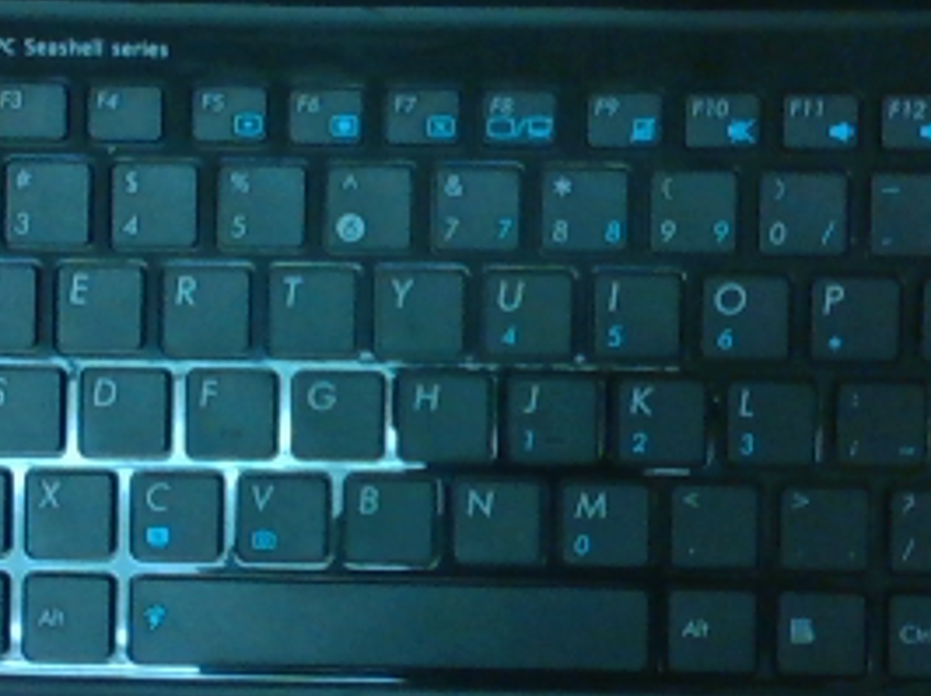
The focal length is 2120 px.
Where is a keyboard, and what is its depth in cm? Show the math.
Position in the image: (880, 358)
Edge pixels: (522, 690), (533, 15)
Size in the image = sqrt((533 - 522)^2 + (690 - 15)^2) = 675 px
True size: about 10.9 cm
Distance from the camera = focal length * true size / size in the image = 2120 * 10.9 / 675 = 34.2 cm
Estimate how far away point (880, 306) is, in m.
0.337
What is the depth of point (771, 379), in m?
0.336
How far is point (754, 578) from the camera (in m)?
0.333
